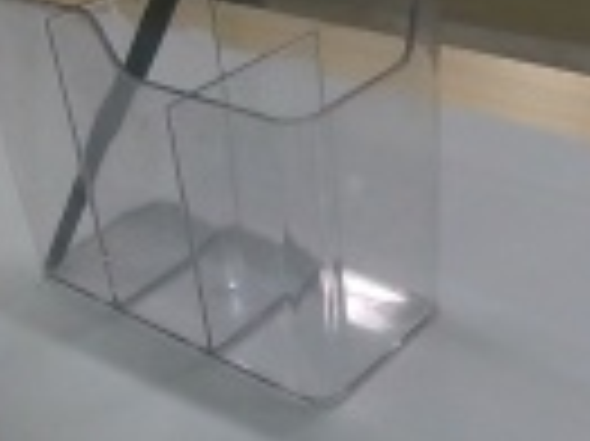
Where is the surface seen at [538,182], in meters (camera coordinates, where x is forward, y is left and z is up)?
(0.356, -0.089, 0.014)

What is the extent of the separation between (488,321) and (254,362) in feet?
0.235

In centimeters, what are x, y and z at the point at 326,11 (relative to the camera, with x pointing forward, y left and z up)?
(27.2, -0.9, 5.6)

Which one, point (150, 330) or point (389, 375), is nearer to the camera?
point (389, 375)

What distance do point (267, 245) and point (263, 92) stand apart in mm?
50

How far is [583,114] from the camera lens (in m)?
0.444

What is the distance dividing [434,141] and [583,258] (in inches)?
3.17

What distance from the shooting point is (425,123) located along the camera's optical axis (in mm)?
256

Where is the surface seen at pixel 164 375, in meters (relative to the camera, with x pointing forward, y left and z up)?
(0.281, 0.037, -0.045)

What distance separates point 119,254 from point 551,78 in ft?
0.900

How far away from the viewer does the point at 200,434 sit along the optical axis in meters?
0.258

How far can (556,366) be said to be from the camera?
26.8 cm

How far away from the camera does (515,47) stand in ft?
5.383

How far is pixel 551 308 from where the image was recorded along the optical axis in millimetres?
291

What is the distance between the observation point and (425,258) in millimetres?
279

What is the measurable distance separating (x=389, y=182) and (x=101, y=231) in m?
0.092

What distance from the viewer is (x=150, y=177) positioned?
0.260 meters

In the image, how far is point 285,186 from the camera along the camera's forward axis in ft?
0.749

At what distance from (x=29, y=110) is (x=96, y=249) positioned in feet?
0.147
